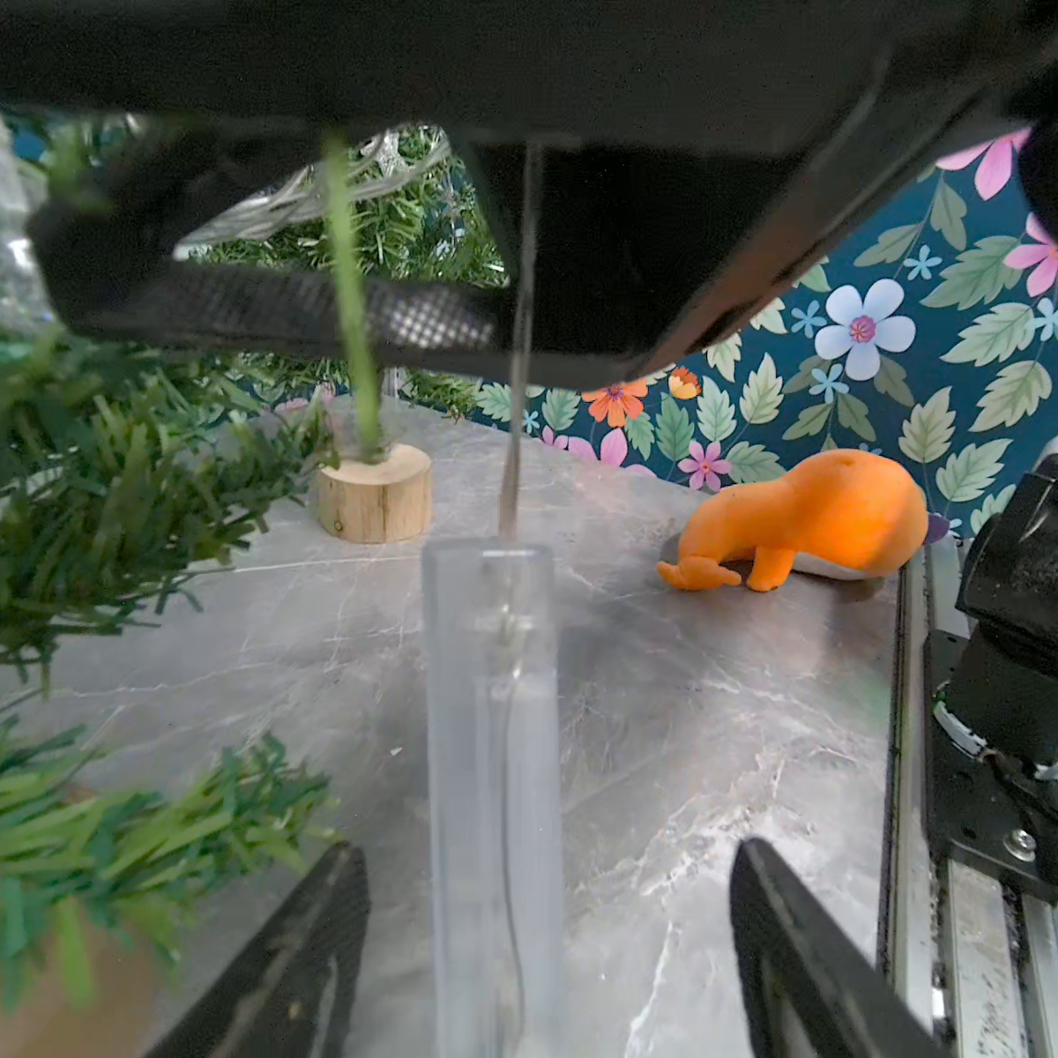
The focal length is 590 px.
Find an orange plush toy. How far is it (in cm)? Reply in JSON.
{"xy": [838, 516], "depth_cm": 46.8}
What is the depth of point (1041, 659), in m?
0.290
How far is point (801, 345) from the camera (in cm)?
62.4
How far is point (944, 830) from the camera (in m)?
0.290
